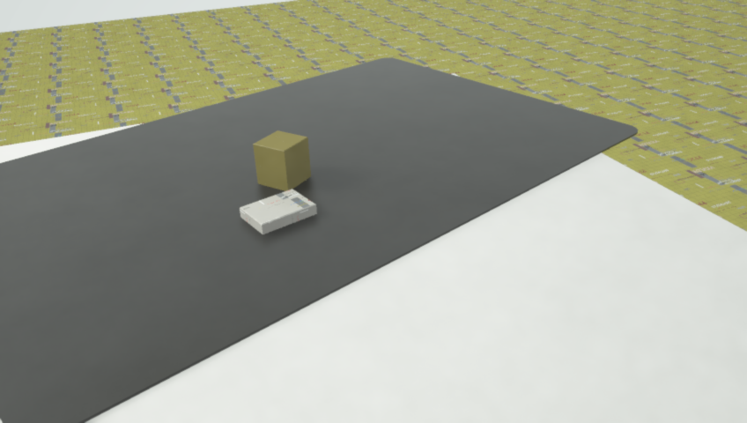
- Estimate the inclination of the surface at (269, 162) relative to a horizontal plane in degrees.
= 90
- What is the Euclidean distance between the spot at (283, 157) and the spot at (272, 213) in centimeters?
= 6.7
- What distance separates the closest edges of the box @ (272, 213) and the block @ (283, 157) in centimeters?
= 1.5
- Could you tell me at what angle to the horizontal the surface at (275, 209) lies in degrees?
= 0
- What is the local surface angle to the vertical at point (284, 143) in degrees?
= 90
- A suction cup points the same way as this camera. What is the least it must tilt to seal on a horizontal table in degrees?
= 61
